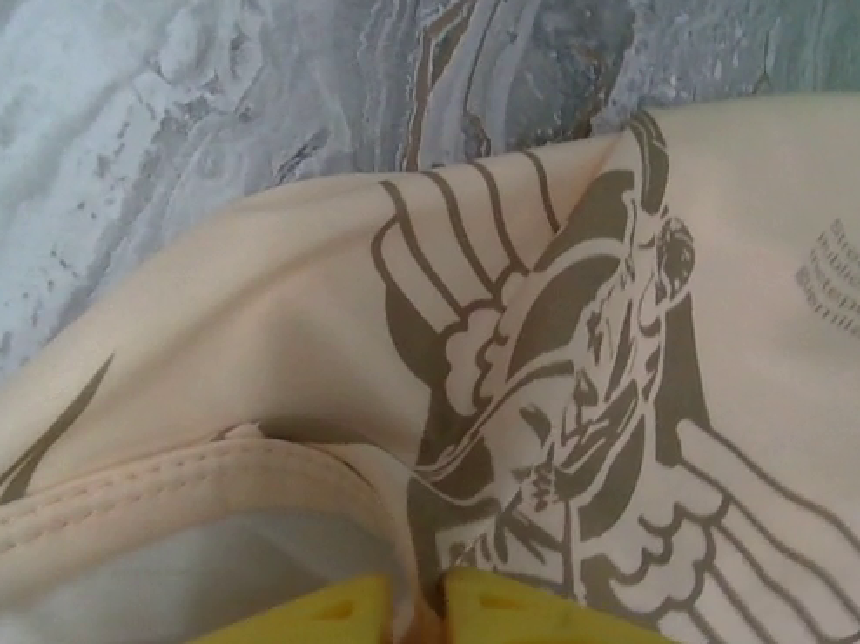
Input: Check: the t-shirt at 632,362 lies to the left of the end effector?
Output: No.
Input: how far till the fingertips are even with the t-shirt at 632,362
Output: 4.2 centimeters ahead.
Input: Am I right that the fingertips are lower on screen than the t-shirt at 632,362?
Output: Yes.
